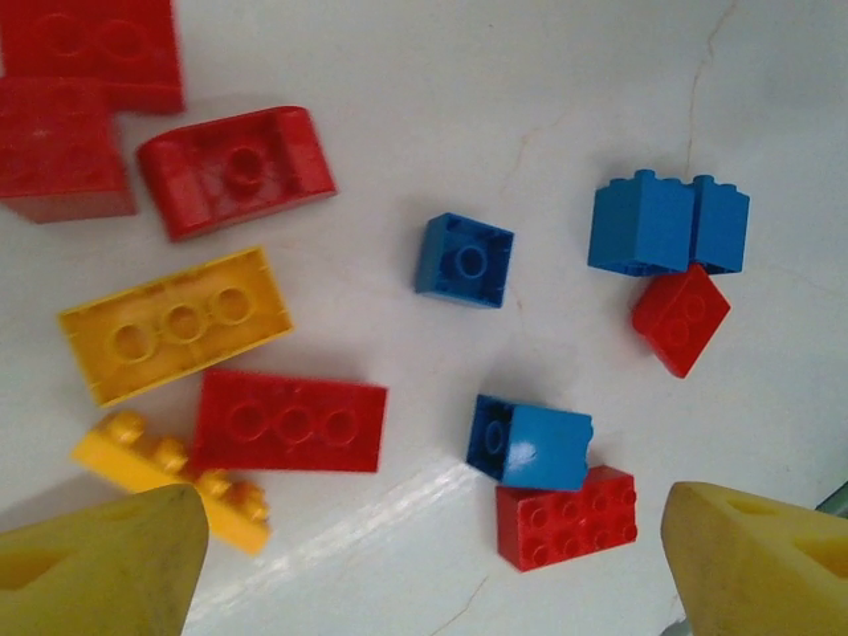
With left and right reversed by mistake, which of the yellow lego @ [157, 331] or the red lego @ [546, 526] would be picked as 'the one on the left'? -> The red lego.
If sunlight bounced off a mirror at the yellow lego @ [157, 331] and landed on the red lego @ [546, 526], which way in the frame would the reflected light travel, right or left? -> Right.
If you swept your eyes up from the bottom edge of the picture, which of the yellow lego @ [157, 331] or the red lego @ [546, 526] would you come to first? -> The red lego.
